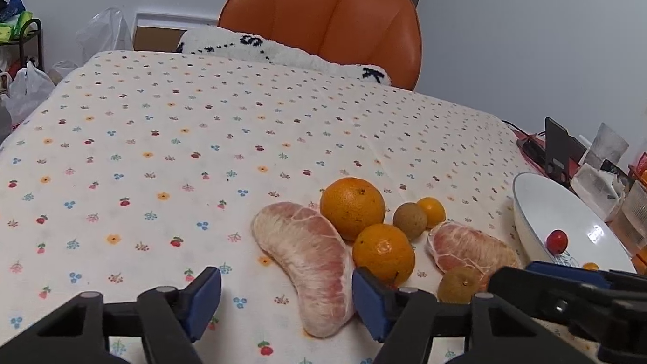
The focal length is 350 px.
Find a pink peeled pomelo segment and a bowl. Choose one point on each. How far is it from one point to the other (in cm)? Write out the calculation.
Pink peeled pomelo segment: at (290, 232), depth ≈ 20.2 cm
Bowl: at (547, 207), depth ≈ 31.7 cm
Difference in the image plane ≈ 29.4 cm
Depth difference = 31.7 - 20.2 = 11.5 cm
Distance = √(difference in the image plane² + depth difference²) = √(29.4² + 11.5²) = 31.6 cm
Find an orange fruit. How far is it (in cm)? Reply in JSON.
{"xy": [381, 249], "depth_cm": 18.6}
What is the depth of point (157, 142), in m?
0.26
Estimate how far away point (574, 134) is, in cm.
79.3
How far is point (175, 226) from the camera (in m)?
0.20
